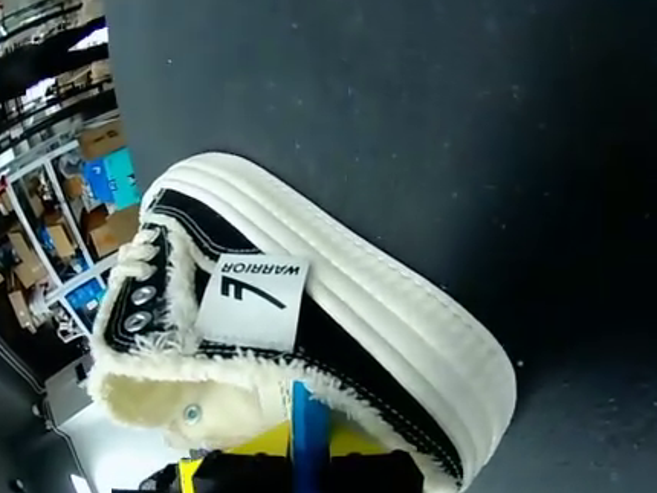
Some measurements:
The surface at (48, 344) and the shoe at (300, 304) differ in depth, and the closer of them is the shoe at (300, 304).
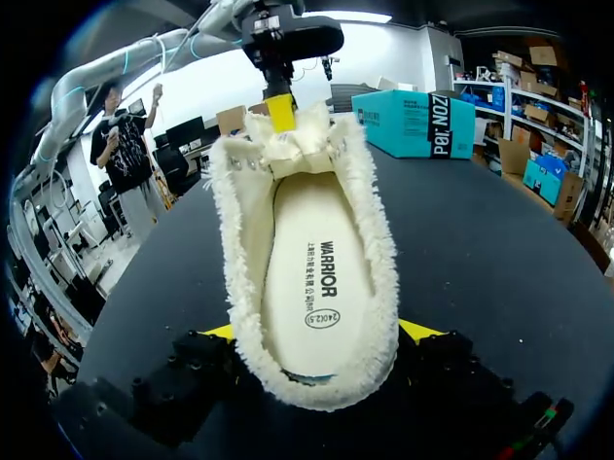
The teal shoebox at (419, 122) and the white insole at (317, 279) differ in depth, and the closer of them is the white insole.
